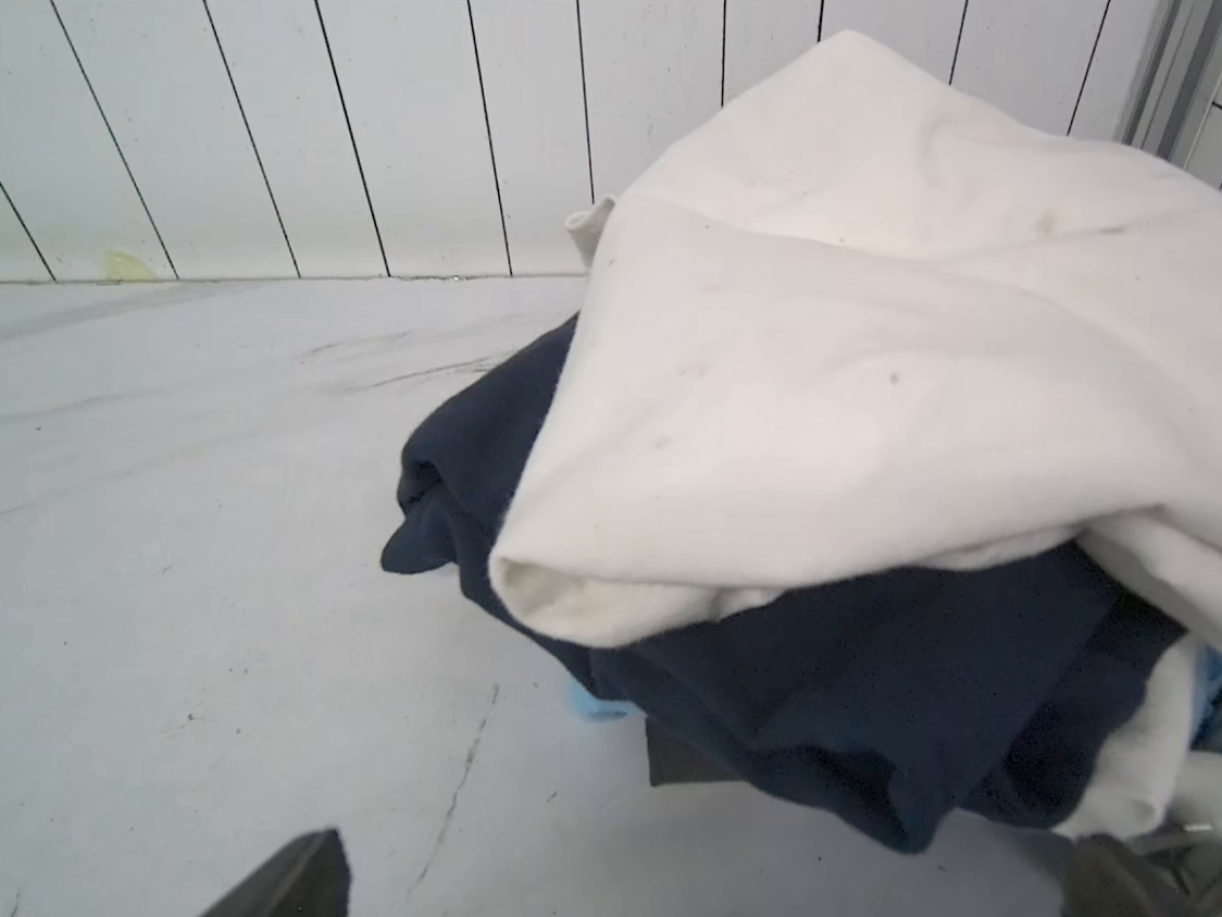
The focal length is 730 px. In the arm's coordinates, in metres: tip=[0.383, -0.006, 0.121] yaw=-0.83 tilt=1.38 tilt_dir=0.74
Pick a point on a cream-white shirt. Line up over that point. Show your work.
Cream-white shirt: at (932, 394)
Going straight down, the gripper lands: below the image
Error right in the image ≈ 0.048 m
Error up in the image ≈ 0.081 m
Image right, in the arm's axes = (cos(yaw), sin(yaw)) = (cos(-0.83), sin(-0.83)) = (0.675, -0.738)
Image up, in the arm's axes = (-sin(yaw), cos(yaw)) = (0.738, 0.675)
Move = error right * image right + error up * image up = 0.048 * (0.675, -0.738) + 0.081 * (0.738, 0.675) = (0.092, 0.019) m
New position = tip + move = (0.383, -0.006) + (0.092, 0.019) = (0.475, 0.013) m
Length of the move = sqrt(0.092^2 + 0.019^2) = 0.094 m
Lined up to begin with (within 0.02 m)? 0.094 >= 0.02, so no
